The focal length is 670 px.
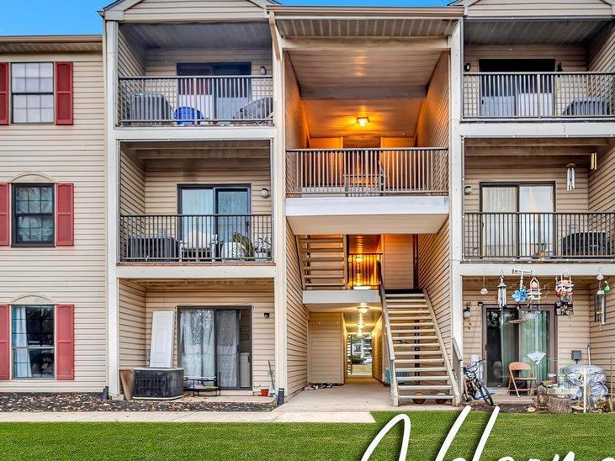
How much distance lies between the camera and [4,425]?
412 inches

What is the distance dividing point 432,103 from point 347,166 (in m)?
2.86

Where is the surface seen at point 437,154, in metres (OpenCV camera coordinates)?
(2.99, -1.75, 15.27)

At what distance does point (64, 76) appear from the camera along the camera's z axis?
1565 cm

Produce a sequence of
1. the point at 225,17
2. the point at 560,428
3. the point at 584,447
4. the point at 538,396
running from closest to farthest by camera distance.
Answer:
the point at 584,447 < the point at 560,428 < the point at 538,396 < the point at 225,17

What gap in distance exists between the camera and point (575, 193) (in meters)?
15.8

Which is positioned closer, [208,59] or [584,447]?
[584,447]

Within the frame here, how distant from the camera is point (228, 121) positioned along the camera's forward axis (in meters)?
14.6

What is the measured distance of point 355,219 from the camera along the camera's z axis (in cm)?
1483

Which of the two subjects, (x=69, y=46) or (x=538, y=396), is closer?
(x=538, y=396)

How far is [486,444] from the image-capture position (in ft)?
26.5

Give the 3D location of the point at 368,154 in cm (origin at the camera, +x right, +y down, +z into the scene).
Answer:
(159, -195, 1708)

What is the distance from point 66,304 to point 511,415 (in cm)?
1013

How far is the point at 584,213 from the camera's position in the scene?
13.9 metres

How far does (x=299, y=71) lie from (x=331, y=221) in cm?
388

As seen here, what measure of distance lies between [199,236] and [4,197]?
15.3 ft

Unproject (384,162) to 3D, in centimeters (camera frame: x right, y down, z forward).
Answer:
(178, -157, 1542)

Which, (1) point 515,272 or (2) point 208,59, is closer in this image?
(1) point 515,272

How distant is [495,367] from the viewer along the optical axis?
50.8 ft

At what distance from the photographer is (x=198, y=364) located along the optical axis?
52.1ft

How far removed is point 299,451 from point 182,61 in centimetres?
1124

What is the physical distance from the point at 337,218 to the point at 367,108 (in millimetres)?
4894

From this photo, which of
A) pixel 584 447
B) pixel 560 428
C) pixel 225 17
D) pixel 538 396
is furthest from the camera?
pixel 225 17
